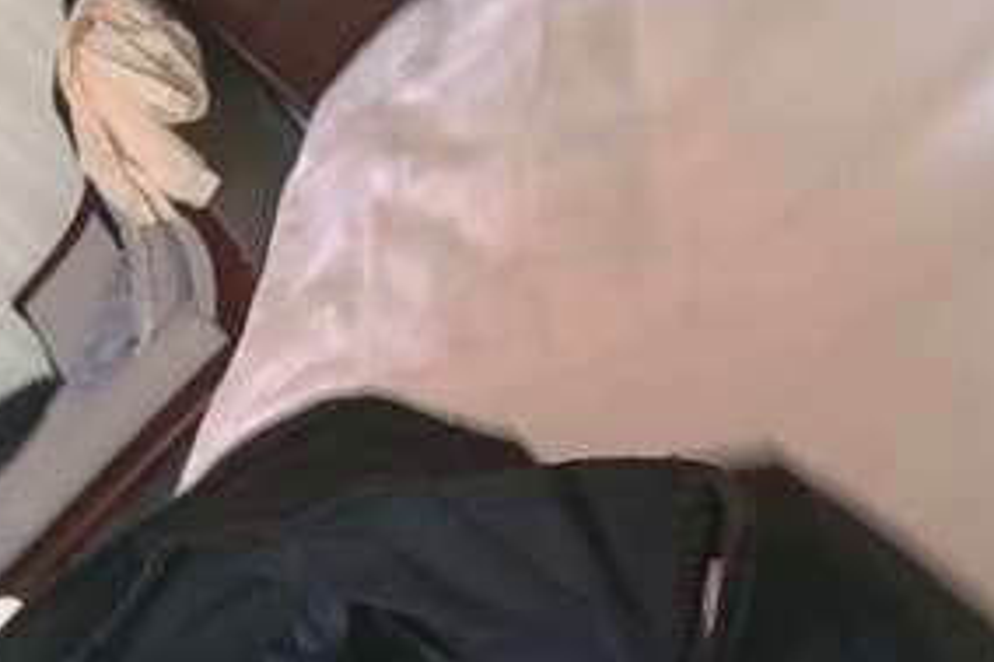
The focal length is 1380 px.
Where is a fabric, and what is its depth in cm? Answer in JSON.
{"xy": [131, 61], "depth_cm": 282.7}
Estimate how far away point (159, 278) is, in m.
3.187
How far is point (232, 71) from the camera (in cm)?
313.5
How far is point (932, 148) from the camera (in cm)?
51.8
